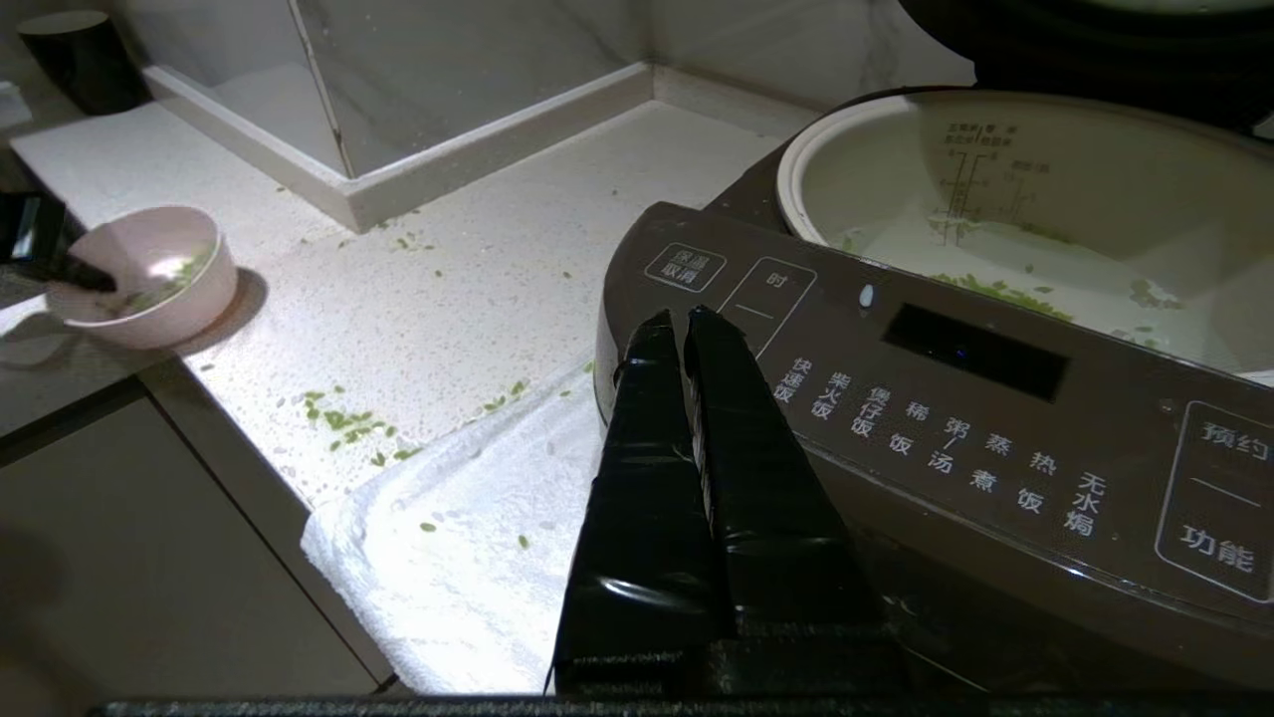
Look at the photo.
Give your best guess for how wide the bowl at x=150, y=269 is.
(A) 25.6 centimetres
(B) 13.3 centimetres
B

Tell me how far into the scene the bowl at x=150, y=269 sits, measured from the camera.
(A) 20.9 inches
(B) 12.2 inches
A

